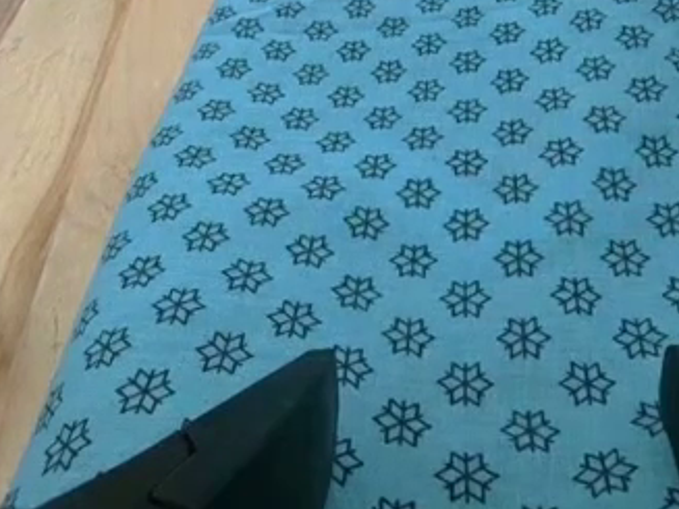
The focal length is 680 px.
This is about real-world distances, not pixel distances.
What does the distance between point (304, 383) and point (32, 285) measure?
0.374ft

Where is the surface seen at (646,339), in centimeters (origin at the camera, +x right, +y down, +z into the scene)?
(5.3, 1.5, 10.9)

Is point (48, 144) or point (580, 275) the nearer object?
point (580, 275)

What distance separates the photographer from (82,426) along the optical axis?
113 mm

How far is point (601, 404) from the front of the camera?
0.103 m

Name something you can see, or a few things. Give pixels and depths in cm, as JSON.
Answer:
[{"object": "cloth", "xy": [495, 256], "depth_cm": 12.7}]

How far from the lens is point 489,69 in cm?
16.3

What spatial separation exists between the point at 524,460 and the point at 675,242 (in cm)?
5.3

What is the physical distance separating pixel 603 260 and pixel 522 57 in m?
0.065

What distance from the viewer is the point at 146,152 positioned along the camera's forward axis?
0.541ft

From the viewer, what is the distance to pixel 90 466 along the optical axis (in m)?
0.108

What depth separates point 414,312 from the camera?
0.122 metres

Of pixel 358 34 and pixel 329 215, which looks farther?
pixel 358 34

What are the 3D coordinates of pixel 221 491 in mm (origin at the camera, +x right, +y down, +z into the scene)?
(-11, 22, 65)

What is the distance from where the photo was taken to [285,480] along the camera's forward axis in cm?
8.1

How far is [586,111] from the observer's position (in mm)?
146

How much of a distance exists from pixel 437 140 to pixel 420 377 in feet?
0.201

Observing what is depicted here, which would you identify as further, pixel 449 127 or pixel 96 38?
pixel 96 38
